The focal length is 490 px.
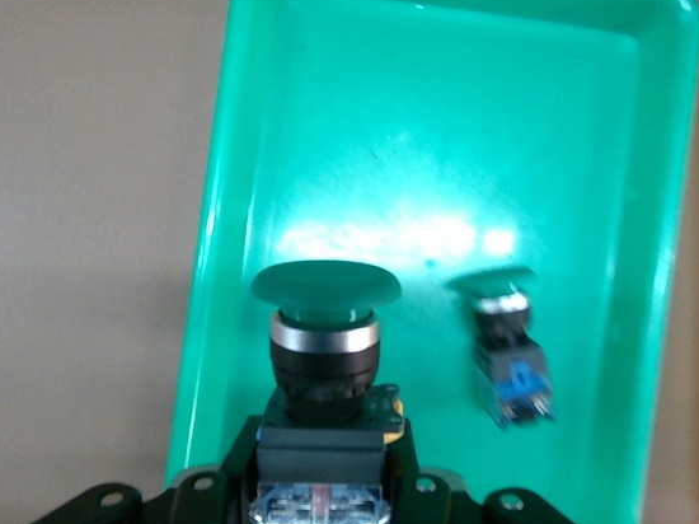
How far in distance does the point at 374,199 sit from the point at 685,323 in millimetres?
196

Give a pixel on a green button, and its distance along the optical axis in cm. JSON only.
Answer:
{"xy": [324, 342], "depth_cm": 12.3}

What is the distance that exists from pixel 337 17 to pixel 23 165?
200mm

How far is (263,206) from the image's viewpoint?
0.28m

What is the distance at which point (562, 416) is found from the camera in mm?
279

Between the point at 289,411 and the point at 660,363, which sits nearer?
the point at 289,411

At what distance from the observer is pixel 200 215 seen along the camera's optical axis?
0.851 ft

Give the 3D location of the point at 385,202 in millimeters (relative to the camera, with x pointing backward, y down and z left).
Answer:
(-282, -34, -21)

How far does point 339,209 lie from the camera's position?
0.928 feet

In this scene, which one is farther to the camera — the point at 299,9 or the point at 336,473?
the point at 299,9

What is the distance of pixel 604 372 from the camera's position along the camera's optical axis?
277 mm

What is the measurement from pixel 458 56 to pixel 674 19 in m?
0.12

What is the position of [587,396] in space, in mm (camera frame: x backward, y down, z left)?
(-279, 78, -138)

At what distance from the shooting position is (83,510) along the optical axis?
10.6 cm

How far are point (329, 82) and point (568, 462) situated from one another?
25.9 centimetres

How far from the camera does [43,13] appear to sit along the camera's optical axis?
28.7cm

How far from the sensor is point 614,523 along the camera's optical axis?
0.862 feet

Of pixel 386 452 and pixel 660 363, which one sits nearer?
pixel 386 452
